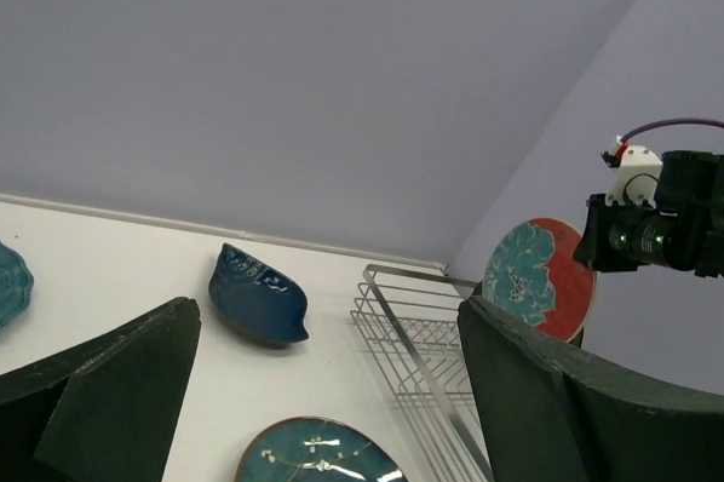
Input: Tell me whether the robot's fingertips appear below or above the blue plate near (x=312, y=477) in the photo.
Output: Above
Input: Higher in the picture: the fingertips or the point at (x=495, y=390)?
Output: The fingertips
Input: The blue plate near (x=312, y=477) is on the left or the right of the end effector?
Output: Left
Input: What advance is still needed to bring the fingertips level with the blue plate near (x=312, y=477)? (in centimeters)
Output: ~5.2 centimeters
